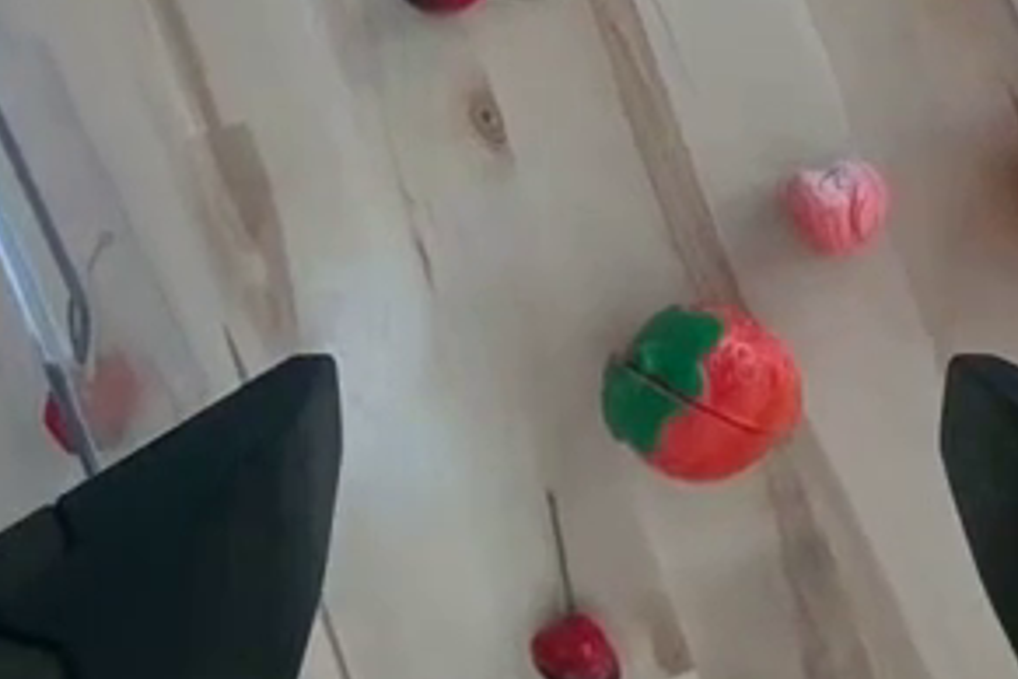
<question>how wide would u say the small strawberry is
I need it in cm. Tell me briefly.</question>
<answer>4.1 centimetres wide.</answer>
